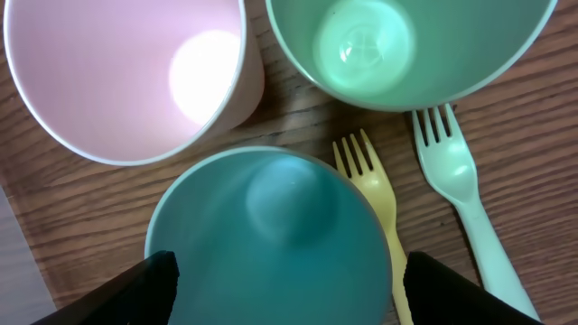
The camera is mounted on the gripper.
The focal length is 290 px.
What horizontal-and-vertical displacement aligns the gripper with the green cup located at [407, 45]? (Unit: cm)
6.4 cm to the right / 6.3 cm up
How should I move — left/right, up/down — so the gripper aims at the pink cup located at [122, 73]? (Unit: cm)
7.2 cm to the left / 5.3 cm up
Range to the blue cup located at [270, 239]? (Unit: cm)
around 16.2 cm
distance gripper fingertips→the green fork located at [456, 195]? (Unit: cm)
around 10.8 cm
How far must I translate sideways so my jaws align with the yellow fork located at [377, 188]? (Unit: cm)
5.0 cm to the right
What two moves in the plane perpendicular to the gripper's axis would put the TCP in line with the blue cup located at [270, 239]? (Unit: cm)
0.9 cm to the left / 3.6 cm down
